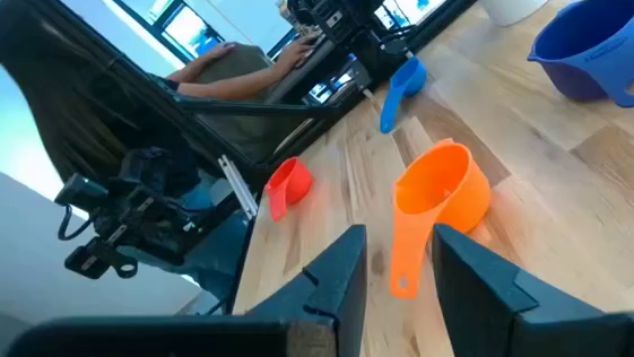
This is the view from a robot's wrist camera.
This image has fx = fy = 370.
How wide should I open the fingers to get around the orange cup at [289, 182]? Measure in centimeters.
8.7 centimeters
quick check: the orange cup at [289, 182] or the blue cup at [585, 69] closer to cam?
the blue cup
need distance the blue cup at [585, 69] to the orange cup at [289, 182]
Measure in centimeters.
43.9 centimeters
